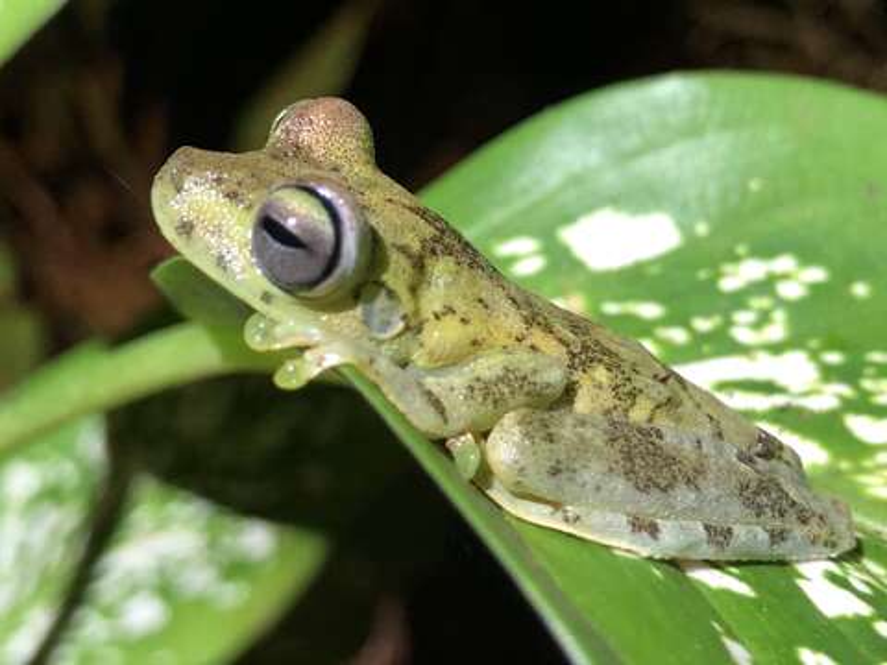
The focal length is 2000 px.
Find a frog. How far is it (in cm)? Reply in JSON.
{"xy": [479, 353], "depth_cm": 10.4}
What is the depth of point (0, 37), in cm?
9.7
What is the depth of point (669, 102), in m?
0.125
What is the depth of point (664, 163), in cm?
12.4
